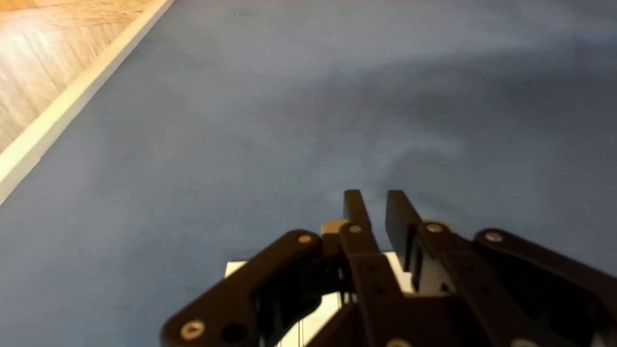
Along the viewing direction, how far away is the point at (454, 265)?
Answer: Depth: 99 mm.
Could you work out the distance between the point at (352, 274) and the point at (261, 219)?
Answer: Straight line: 262 mm.
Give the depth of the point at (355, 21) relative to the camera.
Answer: Roughly 736 mm from the viewpoint.
